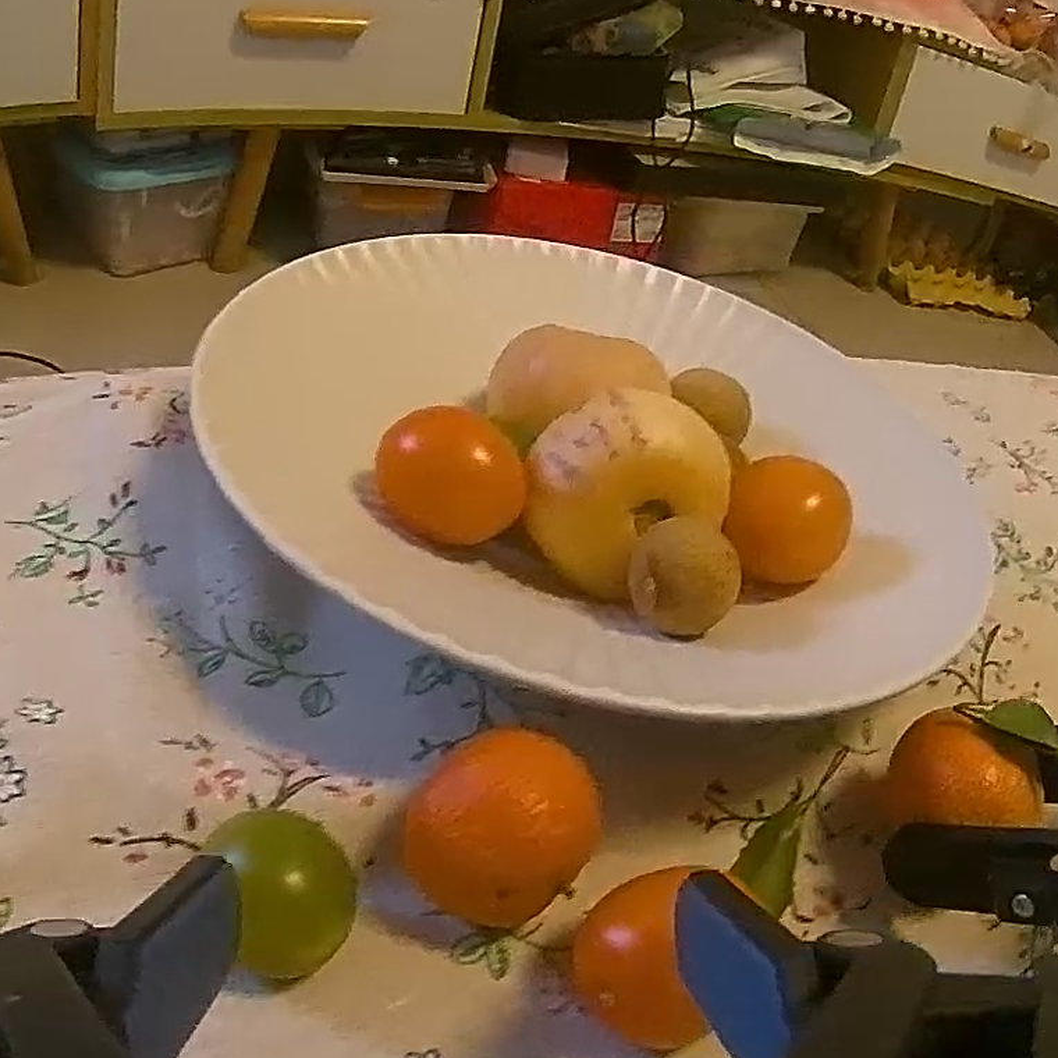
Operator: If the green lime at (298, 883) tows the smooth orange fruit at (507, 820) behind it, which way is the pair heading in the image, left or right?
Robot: left
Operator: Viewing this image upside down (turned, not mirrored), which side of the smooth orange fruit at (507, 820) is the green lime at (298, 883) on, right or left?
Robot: right
